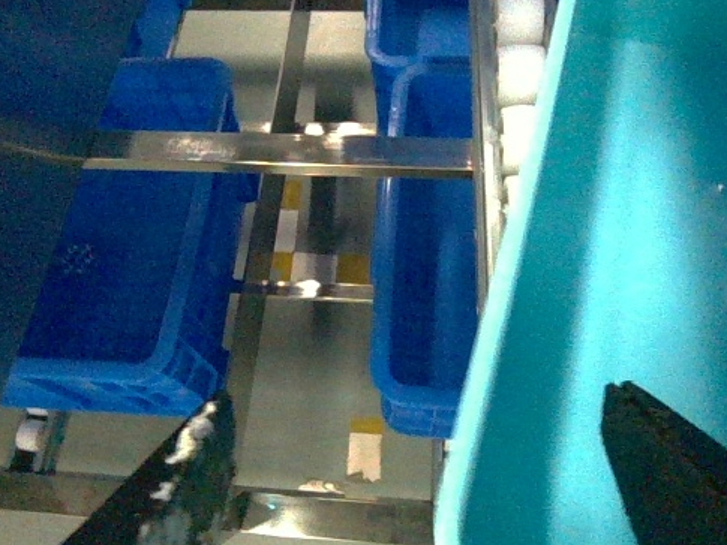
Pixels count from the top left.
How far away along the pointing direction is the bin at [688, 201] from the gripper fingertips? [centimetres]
13.5 cm.

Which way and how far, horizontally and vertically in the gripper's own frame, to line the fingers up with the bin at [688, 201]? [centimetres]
Right 11.3 cm, then down 2.3 cm.

